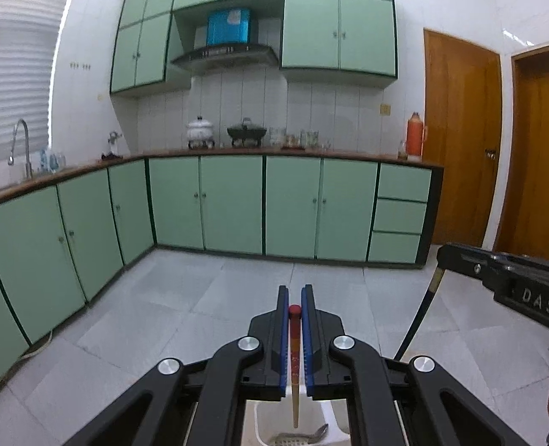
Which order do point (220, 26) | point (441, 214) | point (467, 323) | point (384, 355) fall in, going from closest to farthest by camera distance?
point (384, 355), point (467, 323), point (220, 26), point (441, 214)

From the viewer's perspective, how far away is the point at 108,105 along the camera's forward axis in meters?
1.77

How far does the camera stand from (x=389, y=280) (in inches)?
62.36

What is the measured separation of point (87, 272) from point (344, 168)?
1.69 metres

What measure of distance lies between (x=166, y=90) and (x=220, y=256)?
1580mm

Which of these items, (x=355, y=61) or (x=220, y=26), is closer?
(x=355, y=61)

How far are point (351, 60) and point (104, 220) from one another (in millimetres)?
1866

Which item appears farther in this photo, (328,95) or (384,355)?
(328,95)

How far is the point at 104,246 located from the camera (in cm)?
136.6

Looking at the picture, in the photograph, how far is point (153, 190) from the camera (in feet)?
6.05

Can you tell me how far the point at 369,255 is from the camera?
1705 mm

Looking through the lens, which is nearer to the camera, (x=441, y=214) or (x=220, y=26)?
(x=220, y=26)

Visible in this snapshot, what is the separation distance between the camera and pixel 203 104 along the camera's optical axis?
2.08 metres

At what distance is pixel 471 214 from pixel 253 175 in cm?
203.7

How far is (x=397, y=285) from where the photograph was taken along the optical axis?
151.6cm

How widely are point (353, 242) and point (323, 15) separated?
1.60 metres

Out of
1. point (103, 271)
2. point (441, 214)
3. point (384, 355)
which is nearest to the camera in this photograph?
point (384, 355)

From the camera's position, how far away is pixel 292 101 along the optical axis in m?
1.96

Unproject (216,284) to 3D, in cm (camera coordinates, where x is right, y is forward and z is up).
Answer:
(-36.5, 156.4, -38.0)

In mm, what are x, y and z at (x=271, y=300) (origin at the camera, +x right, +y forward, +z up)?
(-23, 1419, -438)

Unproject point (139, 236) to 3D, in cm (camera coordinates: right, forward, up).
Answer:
(-102.3, 176.7, -10.2)

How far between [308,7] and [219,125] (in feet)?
4.08

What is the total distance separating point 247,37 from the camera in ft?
5.24
